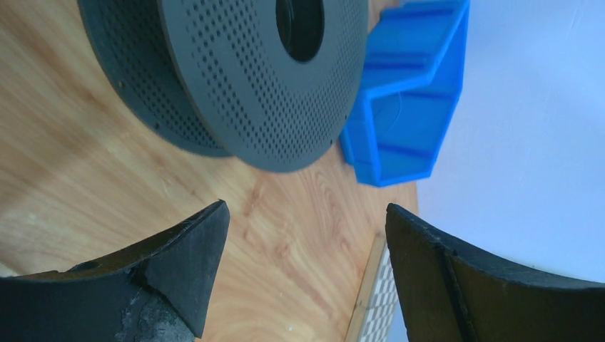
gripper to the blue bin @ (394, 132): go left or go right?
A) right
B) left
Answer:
A)
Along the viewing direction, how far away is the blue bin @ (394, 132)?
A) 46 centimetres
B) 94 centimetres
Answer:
A)
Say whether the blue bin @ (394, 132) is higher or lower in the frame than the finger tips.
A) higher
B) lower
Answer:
A)
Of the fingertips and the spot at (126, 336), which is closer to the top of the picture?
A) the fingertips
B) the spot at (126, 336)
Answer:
A)
